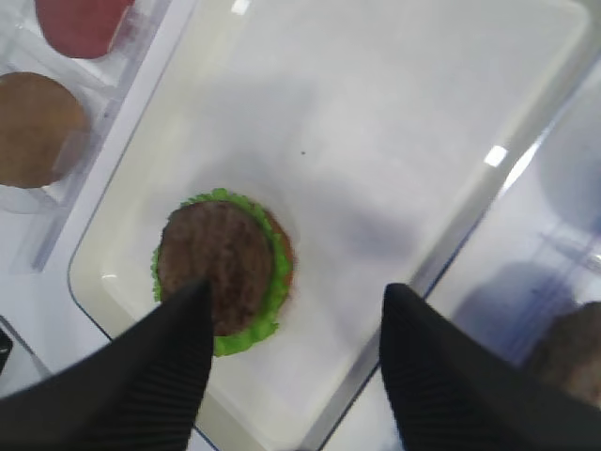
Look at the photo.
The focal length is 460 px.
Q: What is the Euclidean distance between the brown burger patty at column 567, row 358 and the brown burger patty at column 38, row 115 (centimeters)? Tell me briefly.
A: Best guess: 39.2 centimeters.
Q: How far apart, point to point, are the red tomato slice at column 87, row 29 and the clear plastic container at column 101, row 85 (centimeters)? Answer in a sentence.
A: That's roughly 5.6 centimeters.
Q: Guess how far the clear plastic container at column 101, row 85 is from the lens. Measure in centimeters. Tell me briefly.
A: Around 41.1 centimeters.
